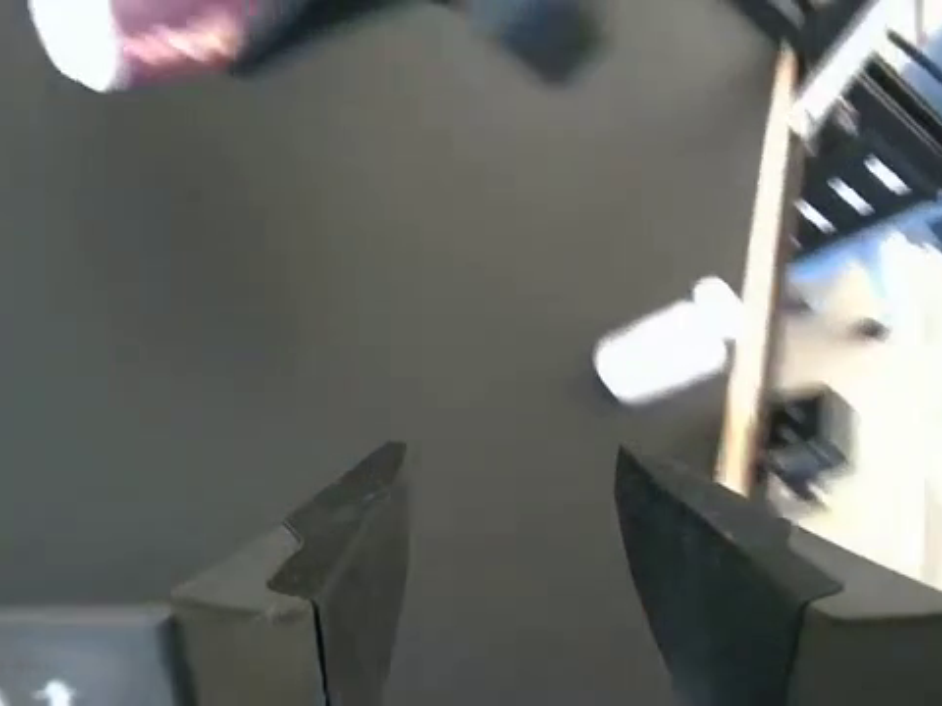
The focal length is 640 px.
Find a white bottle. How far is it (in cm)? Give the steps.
Position in the image: (656, 355)
Edge pixels: (607, 386), (741, 308)
Apparent span = sqrt((741 - 607)^2 + (386 - 308)^2) = 155 px
Real span ≈ 8.0 cm
Depth = focal length * real span / apparent span = 640 * 8.0 / 155 = 33.0 cm
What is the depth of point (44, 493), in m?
0.221
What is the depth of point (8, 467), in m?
0.218
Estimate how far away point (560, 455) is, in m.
0.328
